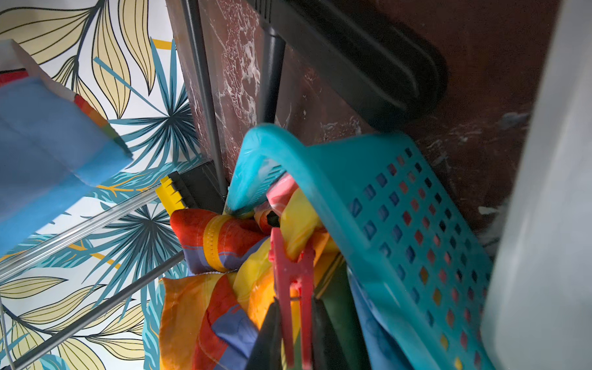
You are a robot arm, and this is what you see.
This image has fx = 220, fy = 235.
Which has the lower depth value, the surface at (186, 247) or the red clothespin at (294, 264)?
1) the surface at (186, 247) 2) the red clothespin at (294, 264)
2
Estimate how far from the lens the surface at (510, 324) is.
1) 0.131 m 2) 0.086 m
2
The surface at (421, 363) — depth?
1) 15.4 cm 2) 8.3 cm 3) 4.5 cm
2
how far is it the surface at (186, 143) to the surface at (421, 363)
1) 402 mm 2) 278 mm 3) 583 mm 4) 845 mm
4
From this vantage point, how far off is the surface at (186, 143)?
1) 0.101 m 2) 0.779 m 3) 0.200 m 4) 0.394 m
2
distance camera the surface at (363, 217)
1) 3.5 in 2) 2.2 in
1
